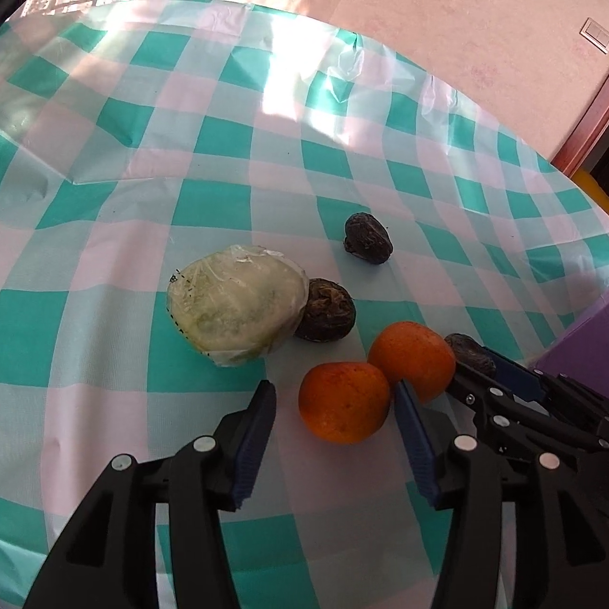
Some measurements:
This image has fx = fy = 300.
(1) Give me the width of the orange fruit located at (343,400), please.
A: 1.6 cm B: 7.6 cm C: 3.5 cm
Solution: C
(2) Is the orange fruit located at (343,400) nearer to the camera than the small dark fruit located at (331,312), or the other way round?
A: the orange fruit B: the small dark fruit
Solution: A
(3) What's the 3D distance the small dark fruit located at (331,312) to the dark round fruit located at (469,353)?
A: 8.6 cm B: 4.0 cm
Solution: A
